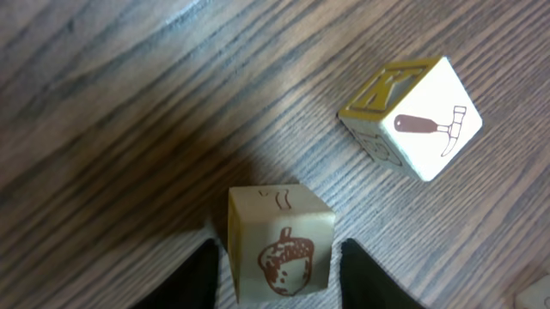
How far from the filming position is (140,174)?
9.7cm

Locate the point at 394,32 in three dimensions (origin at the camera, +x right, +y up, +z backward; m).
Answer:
(0.047, 0.049, -0.110)

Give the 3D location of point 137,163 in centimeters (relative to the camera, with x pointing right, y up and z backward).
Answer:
(-4.8, -0.3, -9.6)

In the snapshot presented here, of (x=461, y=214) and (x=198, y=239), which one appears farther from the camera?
(x=461, y=214)

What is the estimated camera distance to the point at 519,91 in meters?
0.134

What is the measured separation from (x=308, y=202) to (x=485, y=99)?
0.104 metres

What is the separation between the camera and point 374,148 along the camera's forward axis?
0.347ft

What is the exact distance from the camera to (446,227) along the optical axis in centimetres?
14.2

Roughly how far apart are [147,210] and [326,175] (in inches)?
2.78

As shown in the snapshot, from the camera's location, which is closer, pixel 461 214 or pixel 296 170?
pixel 296 170

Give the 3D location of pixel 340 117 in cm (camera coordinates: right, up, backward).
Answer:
(2.5, 1.5, -11.0)

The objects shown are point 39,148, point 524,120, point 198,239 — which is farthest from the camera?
point 524,120

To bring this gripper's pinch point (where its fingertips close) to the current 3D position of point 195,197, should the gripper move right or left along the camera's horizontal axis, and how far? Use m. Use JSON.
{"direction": "left", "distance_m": 0.029}

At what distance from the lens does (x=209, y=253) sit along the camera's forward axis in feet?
0.269

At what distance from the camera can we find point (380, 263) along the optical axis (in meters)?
0.135

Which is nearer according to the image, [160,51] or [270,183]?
[160,51]

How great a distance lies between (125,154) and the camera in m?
0.095

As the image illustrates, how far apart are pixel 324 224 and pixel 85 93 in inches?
3.36

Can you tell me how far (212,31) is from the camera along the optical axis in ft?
0.306

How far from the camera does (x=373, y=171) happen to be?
0.122 metres

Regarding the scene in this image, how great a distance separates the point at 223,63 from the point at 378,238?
104 mm

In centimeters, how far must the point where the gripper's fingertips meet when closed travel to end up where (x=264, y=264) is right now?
1.3

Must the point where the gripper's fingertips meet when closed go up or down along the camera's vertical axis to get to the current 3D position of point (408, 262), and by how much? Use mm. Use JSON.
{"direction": "down", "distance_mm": 20}

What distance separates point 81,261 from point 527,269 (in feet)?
0.765

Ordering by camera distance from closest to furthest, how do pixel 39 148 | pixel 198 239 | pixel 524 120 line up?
pixel 39 148 < pixel 198 239 < pixel 524 120

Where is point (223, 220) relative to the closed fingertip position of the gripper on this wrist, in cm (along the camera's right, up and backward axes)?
(-2.0, 0.8, -1.4)
